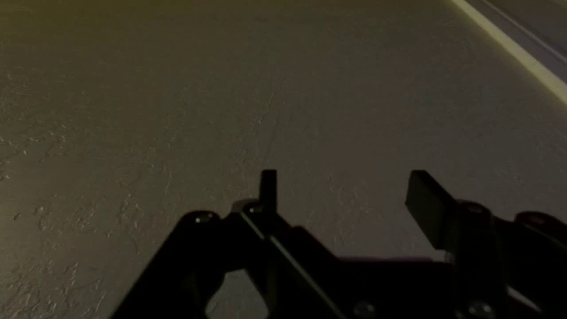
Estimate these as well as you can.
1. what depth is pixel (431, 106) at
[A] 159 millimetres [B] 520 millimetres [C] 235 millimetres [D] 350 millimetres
[D]
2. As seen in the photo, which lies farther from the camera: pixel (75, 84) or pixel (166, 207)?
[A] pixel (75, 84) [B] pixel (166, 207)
[A]
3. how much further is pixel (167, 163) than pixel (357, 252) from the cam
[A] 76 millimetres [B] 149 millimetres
[A]
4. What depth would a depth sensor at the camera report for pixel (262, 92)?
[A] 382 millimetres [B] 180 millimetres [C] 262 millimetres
[A]
